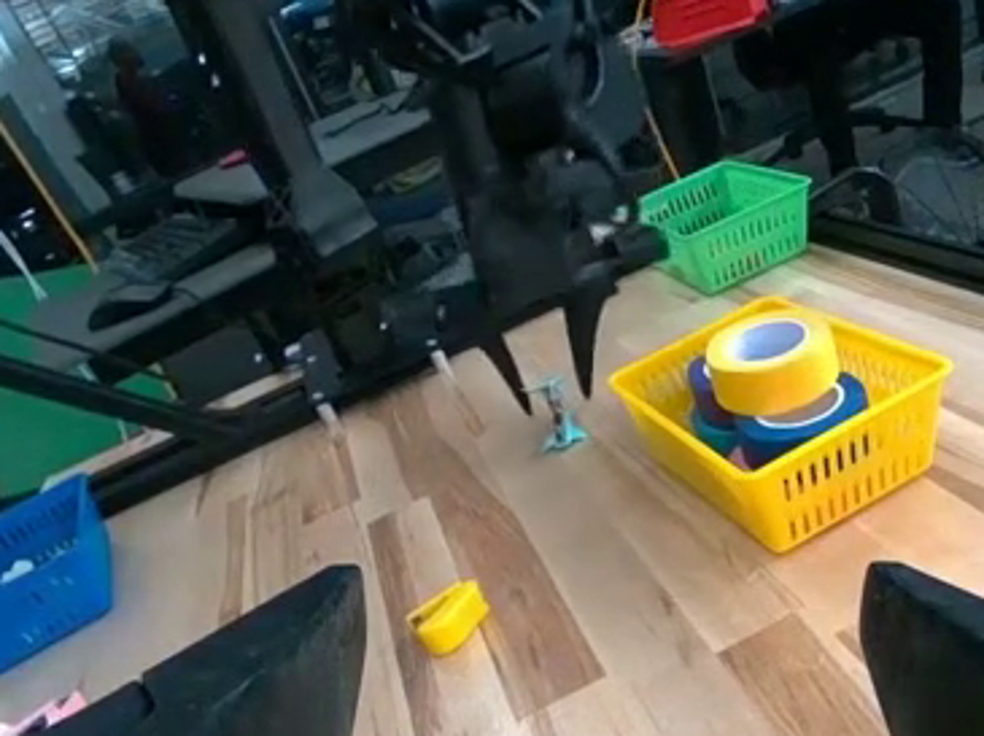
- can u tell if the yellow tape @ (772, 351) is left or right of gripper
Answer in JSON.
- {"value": "right"}
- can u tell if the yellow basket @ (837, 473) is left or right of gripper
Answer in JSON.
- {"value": "right"}
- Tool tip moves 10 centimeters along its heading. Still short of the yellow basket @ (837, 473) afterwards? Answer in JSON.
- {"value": true}
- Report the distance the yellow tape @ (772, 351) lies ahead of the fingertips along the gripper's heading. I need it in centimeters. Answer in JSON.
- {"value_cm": 32.2}
